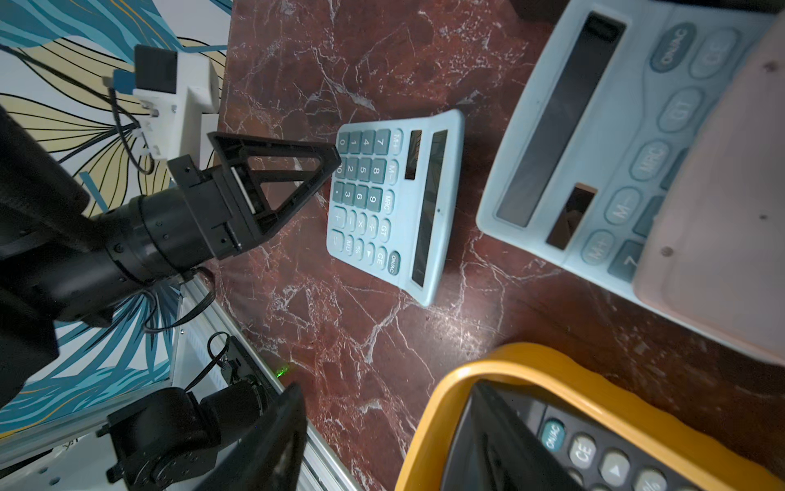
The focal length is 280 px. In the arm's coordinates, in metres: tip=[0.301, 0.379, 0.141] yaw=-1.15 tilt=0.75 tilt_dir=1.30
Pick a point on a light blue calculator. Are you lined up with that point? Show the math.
Light blue calculator: pixel (639, 64)
Going straight down, the gripper lands at: (491, 315)
Gap right in the image ≈ 0.075 m
Gap up in the image ≈ 0.129 m
Image right, in the arm's axes = (cos(yaw), sin(yaw)) = (cos(-1.15), sin(-1.15)) = (0.408, -0.913)
Image up, in the arm's axes = (-sin(yaw), cos(yaw)) = (0.913, 0.408)
Move = gap right × image right + gap up × image up = 0.075 × (0.408, -0.913) + 0.129 × (0.913, 0.408) = (0.148, -0.016) m
New position = tip + move = (0.301, 0.379) + (0.148, -0.016) = (0.449, 0.363) m
Length of the move = √(0.148² + (-0.016)²) = 0.149 m
Lined up (within 0.02 m)? 0.149 ≥ 0.02, so no
